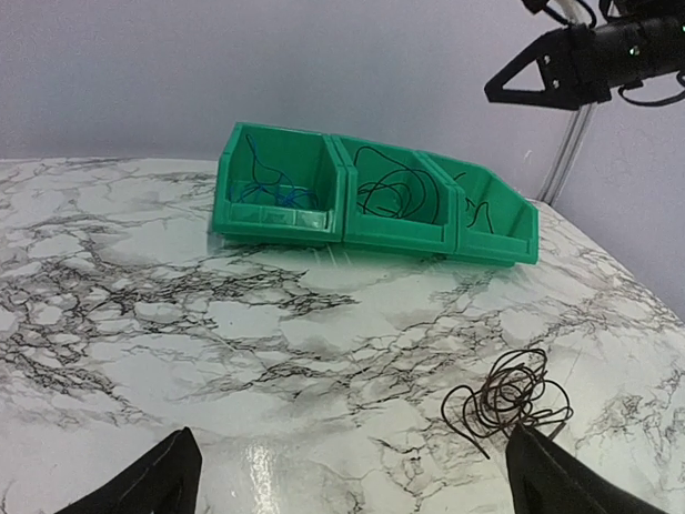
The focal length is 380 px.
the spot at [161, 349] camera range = 9 inches
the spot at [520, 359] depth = 12 inches
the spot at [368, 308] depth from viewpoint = 13 inches
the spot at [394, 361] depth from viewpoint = 11 inches
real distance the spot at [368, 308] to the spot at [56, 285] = 11 inches
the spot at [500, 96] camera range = 11 inches
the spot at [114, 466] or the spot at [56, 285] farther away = the spot at [56, 285]
